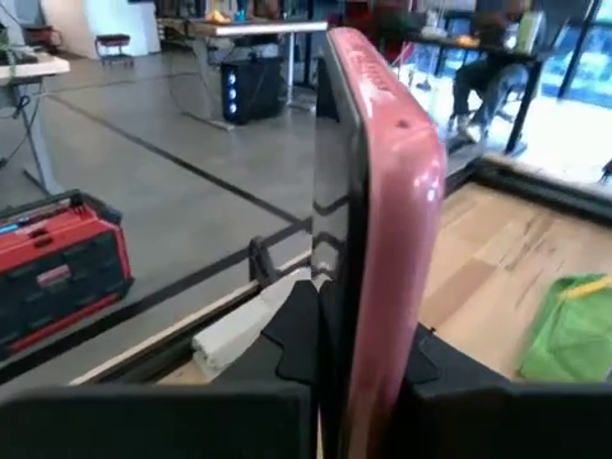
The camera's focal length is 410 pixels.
**Question:** Depth-wise, point (561, 73) or point (510, 60): which comes first?
**Answer:** point (510, 60)

**Question:** Is point (608, 102) or point (9, 278) the nearer one?
**Answer:** point (9, 278)

**Question:** How far are point (608, 102) and point (510, 60) from each other?
**Answer:** 4.8 feet

**Question:** What's the depth of point (97, 259) in this frame?
**Answer:** 4.7 feet

